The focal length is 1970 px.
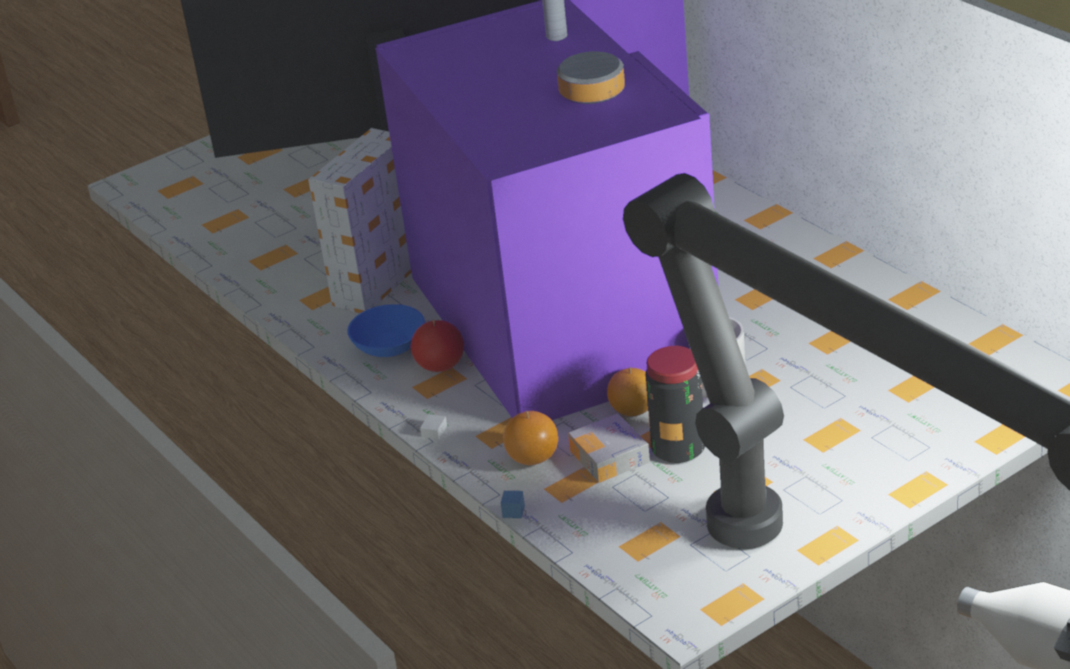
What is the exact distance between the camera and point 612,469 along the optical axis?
2474mm

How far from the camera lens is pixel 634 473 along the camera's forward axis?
2.484 m

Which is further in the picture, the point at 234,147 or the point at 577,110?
the point at 234,147

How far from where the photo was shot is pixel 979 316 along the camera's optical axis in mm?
2690

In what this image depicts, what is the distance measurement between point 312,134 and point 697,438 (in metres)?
0.908

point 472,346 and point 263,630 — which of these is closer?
point 263,630

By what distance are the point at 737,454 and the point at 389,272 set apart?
79.0 centimetres

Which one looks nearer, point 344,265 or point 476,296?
point 476,296

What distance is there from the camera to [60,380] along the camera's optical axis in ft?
7.931

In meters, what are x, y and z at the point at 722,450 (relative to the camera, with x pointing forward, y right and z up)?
(2.276, 0.216, -0.134)

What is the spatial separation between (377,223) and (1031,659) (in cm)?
119.1

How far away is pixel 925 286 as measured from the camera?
276.2 cm

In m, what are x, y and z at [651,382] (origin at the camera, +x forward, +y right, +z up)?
(2.433, 0.144, -0.059)

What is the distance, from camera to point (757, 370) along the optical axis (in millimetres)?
2637

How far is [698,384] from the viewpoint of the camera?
2.436 m

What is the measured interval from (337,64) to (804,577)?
1155mm

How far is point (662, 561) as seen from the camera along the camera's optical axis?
2342 millimetres

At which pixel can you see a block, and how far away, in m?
[433,426], 2.581 m

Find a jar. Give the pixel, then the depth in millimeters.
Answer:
(674,404), 2432 millimeters
